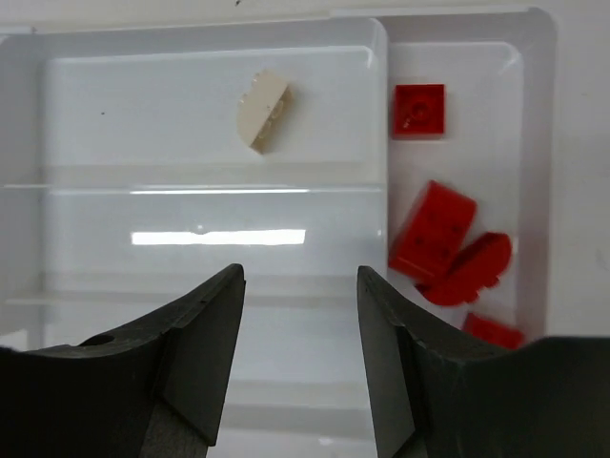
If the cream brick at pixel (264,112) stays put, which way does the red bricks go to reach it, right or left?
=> left
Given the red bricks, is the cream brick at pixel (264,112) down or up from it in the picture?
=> up
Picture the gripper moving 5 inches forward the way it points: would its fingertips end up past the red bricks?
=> yes
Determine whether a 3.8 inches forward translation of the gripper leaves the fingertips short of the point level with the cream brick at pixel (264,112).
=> yes
